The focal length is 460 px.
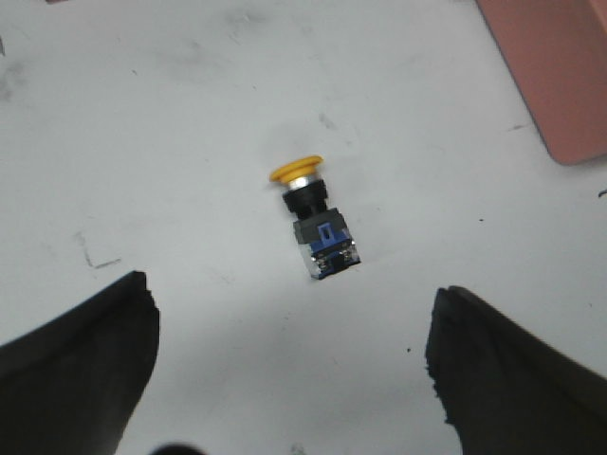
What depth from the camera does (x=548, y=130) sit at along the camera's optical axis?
0.346 meters

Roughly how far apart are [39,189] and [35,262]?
0.160 feet

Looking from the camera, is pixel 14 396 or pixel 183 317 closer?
pixel 14 396

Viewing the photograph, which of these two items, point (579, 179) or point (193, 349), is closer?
point (193, 349)

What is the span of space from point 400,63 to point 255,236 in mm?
175

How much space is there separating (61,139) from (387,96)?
9.26 inches

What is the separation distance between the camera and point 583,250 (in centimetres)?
34.0

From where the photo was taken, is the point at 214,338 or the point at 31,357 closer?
the point at 31,357

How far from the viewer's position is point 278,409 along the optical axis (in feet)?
0.972

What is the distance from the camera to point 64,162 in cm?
31.8

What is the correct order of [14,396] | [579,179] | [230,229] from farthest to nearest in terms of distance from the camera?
[579,179]
[230,229]
[14,396]

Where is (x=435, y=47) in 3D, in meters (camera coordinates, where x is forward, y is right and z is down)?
(0.368, 0.103, -0.125)

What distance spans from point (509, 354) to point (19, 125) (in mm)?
342

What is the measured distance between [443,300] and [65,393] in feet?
0.259

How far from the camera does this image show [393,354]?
1.019 ft

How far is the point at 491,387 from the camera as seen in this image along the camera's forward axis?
8.9cm

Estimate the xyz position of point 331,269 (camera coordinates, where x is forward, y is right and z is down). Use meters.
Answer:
(0.287, 0.017, 0.039)

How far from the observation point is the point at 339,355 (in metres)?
0.307

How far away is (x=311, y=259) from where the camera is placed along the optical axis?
30.5 centimetres

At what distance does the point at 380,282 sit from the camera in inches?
12.64

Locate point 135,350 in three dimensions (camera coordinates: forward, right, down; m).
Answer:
(0.100, -0.036, 0.031)

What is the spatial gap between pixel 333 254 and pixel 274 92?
0.441ft

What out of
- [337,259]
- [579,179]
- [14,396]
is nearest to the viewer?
[14,396]
